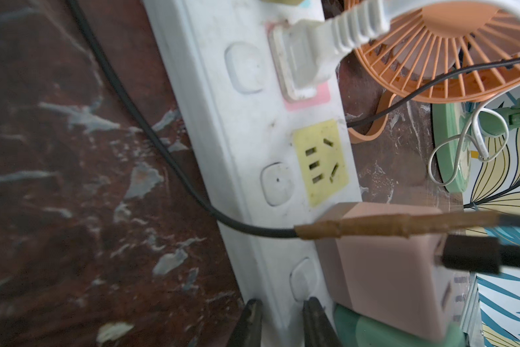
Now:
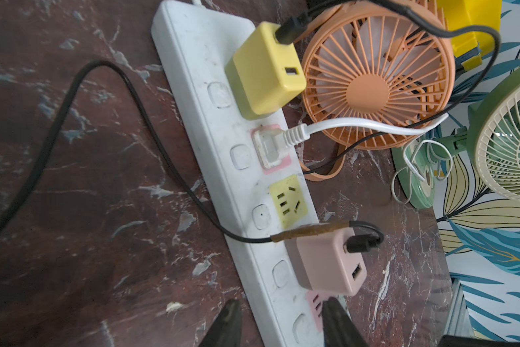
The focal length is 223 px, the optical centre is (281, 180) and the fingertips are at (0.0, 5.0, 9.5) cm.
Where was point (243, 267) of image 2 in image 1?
[241, 265]
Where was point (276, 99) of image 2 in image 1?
out of view
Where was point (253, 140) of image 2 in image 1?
[270, 41]
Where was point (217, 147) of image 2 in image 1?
[198, 36]
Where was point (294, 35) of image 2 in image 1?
out of view
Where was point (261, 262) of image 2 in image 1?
[272, 263]
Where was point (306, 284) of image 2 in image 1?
[344, 300]
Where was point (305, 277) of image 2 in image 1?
[344, 289]
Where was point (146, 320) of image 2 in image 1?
out of view
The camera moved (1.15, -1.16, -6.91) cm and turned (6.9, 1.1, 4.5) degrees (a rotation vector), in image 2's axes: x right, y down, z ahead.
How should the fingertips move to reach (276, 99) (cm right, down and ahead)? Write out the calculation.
In image 1: out of view, so can't triangulate
Estimated depth ≈ 14.2 cm
Right of the camera ≈ -0.3 cm
Down from the camera ≈ -4.9 cm
Offset = (right, down, depth) - fingertips = (-0.3, -4.9, 14.2) - (0.0, 5.0, 9.5) = (-0.3, -9.9, 4.7) cm
Between the fingers? no
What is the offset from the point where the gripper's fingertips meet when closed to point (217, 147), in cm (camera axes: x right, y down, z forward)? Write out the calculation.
In image 1: (198, 36)
Lens distortion: small
With the camera's turn undone = (198, 36) rotated by (-6.9, -1.1, -4.5) degrees = (189, 77)
Disparity in y = 77 - 147 = -70 px
Pixels from centre = 77 - 180 = -103 px
Depth = (focal length × move down - pixels from centre × move ahead) / disparity = (223 × (-1.16) - (-103) × (-6.91)) / (-70) = (-258.68 - 711.73) / (-70) = -970.41 / (-70) = 13.9 cm
Right of the camera ≈ -4.0 cm
Down from the camera ≈ -1.9 cm
Offset = (right, down, depth) - fingertips = (-4.0, -1.9, 13.9) - (0.0, 5.0, 9.5) = (-4.0, -6.9, 4.4) cm
Between the fingers? no
